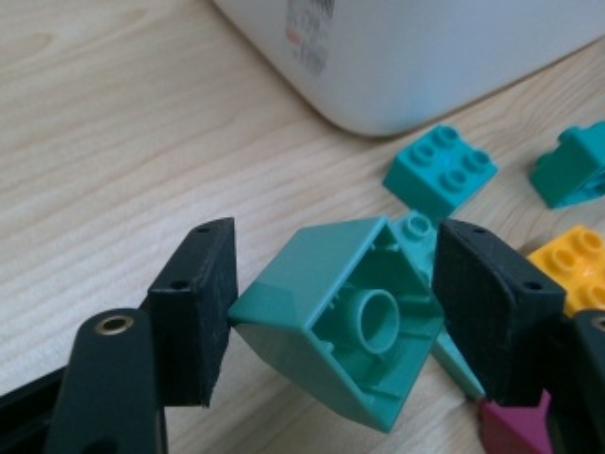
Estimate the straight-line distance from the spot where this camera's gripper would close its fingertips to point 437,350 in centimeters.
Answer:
5.7

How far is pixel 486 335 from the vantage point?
7.5 centimetres

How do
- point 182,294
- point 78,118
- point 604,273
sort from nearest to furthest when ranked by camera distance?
point 182,294 → point 604,273 → point 78,118

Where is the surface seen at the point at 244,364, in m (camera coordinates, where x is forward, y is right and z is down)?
(0.133, -0.019, 0.045)

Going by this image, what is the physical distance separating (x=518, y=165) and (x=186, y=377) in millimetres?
188

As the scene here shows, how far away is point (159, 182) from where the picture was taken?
0.17m

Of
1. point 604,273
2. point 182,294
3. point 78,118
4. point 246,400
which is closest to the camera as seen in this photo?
point 182,294

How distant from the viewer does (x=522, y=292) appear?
6.7cm

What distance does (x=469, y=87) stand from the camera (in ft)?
0.61

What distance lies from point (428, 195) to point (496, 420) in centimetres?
8.2

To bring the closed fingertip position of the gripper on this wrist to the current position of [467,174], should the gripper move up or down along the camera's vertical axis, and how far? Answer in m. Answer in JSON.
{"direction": "up", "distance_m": 0.028}

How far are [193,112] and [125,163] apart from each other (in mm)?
40

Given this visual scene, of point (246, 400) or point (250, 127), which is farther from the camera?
point (250, 127)

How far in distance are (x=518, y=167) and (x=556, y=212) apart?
2.8 centimetres

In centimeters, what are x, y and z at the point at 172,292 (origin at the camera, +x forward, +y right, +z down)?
(6.6, -2.1, 1.1)

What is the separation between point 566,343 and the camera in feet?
0.21

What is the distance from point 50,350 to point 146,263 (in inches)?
1.56

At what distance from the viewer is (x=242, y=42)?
0.719ft

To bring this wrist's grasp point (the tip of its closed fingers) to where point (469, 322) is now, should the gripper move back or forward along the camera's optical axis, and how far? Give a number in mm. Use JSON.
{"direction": "back", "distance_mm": 32}

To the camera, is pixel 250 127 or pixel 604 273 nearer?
pixel 604 273

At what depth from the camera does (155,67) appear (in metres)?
0.20

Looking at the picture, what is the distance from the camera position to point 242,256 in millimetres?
153

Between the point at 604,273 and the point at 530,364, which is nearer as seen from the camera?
the point at 530,364

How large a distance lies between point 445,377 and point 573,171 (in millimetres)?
104

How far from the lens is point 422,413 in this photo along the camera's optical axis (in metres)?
0.13

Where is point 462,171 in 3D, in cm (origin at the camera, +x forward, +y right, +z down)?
(16.0, 6.2, -2.2)

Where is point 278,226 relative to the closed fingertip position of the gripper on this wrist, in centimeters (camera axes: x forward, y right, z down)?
(4.9, -1.7, -0.8)
